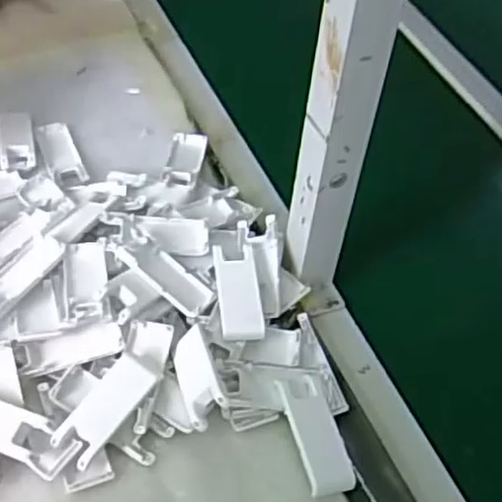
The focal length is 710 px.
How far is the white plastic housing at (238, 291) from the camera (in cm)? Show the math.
Endpoints: (227, 231), (245, 342)
Physical size ≈ 10.5 cm
Apparent size = √((245 − 227)² + (342 − 231)²) = 112 px
Depth = focal length × physical size ÷ apparent size = 710 × 10.5 ÷ 112 = 66.6 cm
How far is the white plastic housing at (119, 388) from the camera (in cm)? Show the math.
Endpoints: (173, 332), (77, 460)
Physical size ≈ 13.7 cm
Apparent size = √((173 − 77)² + (460 − 332)²) = 160 px
Depth = focal length × physical size ÷ apparent size = 710 × 13.7 ÷ 160 = 60.8 cm
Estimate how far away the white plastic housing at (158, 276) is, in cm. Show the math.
Endpoints: (122, 241), (206, 312)
Physical size ≈ 10.1 cm
Apparent size = √((206 − 122)² + (312 − 241)²) = 110 px
Depth = focal length × physical size ÷ apparent size = 710 × 10.1 ÷ 110 = 65.2 cm
